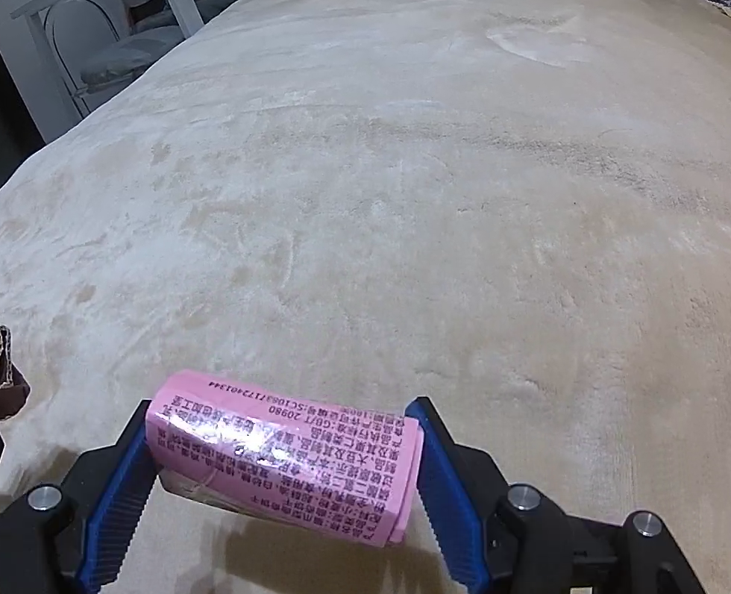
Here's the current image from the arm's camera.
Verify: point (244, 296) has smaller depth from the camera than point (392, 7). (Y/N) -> Y.
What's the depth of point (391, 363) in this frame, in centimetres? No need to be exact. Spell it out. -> Twenty centimetres.
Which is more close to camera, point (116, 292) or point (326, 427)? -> Point (326, 427).
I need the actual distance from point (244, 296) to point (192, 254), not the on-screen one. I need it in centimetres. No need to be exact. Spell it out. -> Six centimetres.
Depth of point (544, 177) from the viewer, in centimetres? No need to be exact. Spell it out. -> Twenty-seven centimetres.
